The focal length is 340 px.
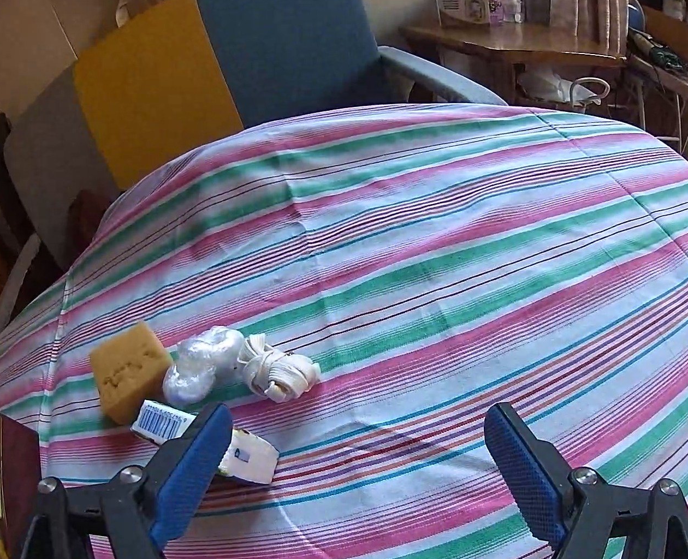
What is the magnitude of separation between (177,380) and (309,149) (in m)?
0.263

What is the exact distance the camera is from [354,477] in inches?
6.40

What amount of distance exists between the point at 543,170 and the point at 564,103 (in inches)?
23.22

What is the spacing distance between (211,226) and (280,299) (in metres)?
0.125

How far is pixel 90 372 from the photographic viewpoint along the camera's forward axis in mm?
255

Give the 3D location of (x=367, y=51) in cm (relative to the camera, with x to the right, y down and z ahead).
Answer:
(5.1, -56.5, 68.6)

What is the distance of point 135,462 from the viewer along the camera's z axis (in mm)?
189

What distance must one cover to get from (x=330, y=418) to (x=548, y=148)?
1.184ft

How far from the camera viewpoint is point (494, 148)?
1.064 feet

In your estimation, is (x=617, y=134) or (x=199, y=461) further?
(x=617, y=134)

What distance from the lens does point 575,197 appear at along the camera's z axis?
10.19 inches

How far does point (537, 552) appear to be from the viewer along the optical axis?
10.7cm

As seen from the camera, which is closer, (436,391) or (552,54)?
(436,391)

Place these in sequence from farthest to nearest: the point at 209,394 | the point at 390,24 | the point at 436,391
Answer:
the point at 390,24, the point at 209,394, the point at 436,391

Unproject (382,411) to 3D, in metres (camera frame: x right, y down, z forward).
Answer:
(0.022, 0.077, 0.185)

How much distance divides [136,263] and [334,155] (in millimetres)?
252

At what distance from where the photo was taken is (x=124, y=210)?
376mm

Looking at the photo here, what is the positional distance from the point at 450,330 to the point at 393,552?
14.0 centimetres

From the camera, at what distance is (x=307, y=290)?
0.842 feet

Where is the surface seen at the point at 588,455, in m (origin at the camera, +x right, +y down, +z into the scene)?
(0.138, 0.096, 0.132)

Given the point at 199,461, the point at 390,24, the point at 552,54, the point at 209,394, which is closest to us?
the point at 199,461

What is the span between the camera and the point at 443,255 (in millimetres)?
248
